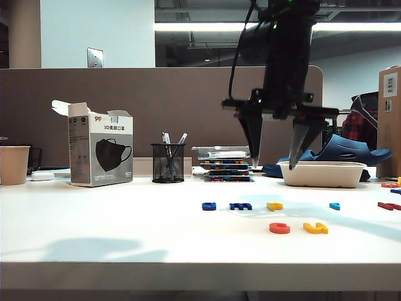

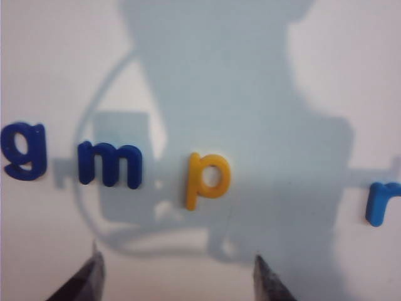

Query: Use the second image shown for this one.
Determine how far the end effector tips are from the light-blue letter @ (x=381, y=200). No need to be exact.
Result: 11 cm
